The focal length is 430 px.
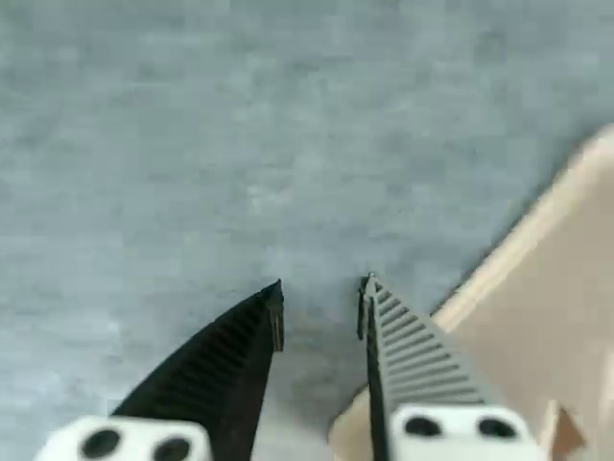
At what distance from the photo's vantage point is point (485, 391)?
0.276ft

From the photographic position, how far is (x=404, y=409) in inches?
3.11

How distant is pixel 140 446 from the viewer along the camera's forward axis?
0.233 feet

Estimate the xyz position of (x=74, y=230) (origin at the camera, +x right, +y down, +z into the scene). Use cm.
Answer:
(-5.8, 0.0, 10.8)

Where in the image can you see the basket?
(551, 279)

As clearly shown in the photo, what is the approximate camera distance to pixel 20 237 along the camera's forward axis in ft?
0.36

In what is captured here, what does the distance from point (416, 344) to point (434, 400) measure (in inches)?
0.66

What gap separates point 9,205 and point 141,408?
0.06m

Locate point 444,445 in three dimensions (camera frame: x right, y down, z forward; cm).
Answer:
(2.3, 3.5, 7.1)

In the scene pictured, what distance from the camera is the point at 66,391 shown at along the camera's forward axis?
134 mm

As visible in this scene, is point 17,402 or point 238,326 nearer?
point 238,326

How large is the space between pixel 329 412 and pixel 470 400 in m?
0.07

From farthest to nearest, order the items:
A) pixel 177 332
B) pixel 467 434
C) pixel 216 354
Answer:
pixel 177 332, pixel 216 354, pixel 467 434

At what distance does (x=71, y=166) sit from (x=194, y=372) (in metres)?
0.06

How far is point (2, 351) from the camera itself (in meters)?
0.13

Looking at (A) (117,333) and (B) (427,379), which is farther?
(A) (117,333)

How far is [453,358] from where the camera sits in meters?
0.09

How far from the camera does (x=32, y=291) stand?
117 millimetres
